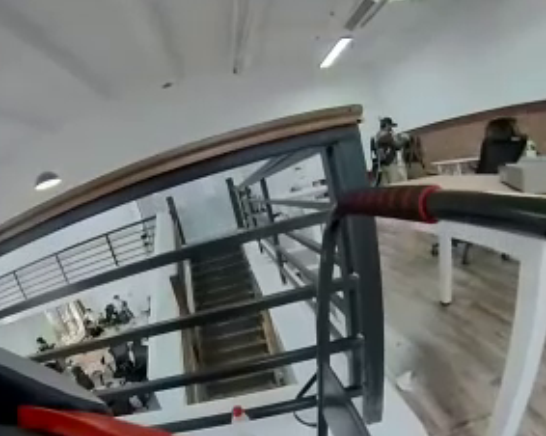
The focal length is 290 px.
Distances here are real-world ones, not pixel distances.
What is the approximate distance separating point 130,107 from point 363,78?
4.871 metres

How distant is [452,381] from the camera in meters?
1.065

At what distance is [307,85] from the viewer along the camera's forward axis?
6.476 meters

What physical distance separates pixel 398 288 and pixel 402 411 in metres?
1.427

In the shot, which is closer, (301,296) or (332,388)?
(332,388)

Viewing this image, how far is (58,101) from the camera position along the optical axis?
4592mm

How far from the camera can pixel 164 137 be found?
20.134 ft

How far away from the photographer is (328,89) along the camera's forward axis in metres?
6.601

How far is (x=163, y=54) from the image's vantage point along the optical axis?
5075mm

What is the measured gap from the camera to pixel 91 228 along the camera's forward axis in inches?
236.39

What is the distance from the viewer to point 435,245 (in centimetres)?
284.1

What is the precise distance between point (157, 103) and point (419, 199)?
6.488 meters

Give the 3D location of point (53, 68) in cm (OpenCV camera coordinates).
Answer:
(-315.6, -264.1, 384.0)

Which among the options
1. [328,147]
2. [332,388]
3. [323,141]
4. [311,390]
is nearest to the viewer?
[332,388]

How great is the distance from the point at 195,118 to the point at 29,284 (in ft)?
18.702

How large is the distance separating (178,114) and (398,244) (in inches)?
191.07

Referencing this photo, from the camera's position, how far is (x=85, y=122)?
17.741ft

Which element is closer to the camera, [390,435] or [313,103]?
[390,435]

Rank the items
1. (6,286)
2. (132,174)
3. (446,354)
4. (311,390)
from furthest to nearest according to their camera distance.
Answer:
(6,286) → (446,354) → (311,390) → (132,174)

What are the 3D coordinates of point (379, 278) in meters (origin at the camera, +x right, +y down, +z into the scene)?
(0.279, 0.145, 0.765)

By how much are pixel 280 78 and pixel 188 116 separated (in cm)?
202.7

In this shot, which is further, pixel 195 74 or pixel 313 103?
pixel 313 103

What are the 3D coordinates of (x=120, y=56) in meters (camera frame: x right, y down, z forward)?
(-2.325, -2.894, 4.552)
